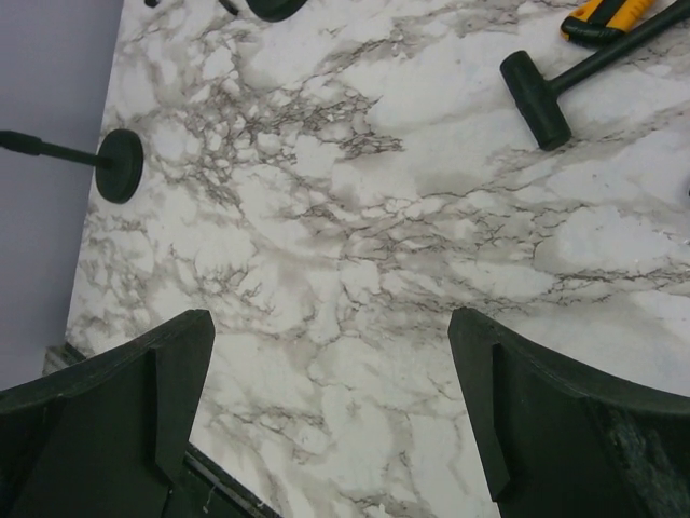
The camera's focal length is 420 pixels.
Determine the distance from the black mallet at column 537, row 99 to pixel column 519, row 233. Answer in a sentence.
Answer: distance from the black mallet at column 537, row 99 to pixel column 519, row 233 is roughly 93 millimetres
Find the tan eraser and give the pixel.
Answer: I can't spot any tan eraser.
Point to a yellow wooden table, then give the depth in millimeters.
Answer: I can't spot any yellow wooden table.
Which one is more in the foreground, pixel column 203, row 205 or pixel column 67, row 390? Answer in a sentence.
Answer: Of pixel column 203, row 205 and pixel column 67, row 390, the one in front from the camera's view is pixel column 67, row 390.
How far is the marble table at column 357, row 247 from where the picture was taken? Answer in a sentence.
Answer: From where the picture was taken, the marble table at column 357, row 247 is about 388 millimetres away.
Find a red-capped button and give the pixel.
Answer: I can't tell, because I don't see any red-capped button.
